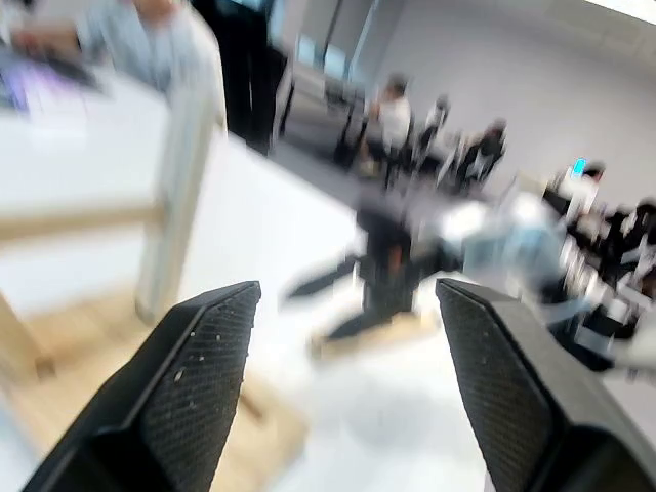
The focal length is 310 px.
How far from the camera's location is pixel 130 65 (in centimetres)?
99.8

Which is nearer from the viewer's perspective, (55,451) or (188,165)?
(55,451)

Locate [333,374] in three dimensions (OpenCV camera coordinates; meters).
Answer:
(-0.006, 0.122, 0.352)

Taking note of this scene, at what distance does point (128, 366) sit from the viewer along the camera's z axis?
6.0 centimetres

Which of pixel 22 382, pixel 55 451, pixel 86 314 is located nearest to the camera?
pixel 55 451

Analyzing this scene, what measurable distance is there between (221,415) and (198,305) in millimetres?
29

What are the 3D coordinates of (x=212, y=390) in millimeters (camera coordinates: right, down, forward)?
(-29, 28, 72)

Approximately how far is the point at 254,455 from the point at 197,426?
19.7cm

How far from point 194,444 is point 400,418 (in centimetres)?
31.8

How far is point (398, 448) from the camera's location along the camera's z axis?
1.019ft

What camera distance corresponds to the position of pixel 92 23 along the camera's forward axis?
0.960 metres

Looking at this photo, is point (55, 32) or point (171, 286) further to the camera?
point (55, 32)

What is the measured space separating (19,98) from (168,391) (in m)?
0.776

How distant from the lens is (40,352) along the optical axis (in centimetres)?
22.8

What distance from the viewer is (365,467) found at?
282 millimetres

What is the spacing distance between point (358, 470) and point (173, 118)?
1.075 ft

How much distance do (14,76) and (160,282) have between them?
0.588m

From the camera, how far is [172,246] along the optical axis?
0.258 meters

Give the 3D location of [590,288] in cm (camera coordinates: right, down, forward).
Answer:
(23.5, 2.0, 29.1)

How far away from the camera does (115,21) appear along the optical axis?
0.936 metres

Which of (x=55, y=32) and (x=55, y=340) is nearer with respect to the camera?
(x=55, y=340)

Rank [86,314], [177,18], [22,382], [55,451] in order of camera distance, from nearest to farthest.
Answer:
[55,451], [22,382], [86,314], [177,18]

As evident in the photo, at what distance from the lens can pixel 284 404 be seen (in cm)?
27.4
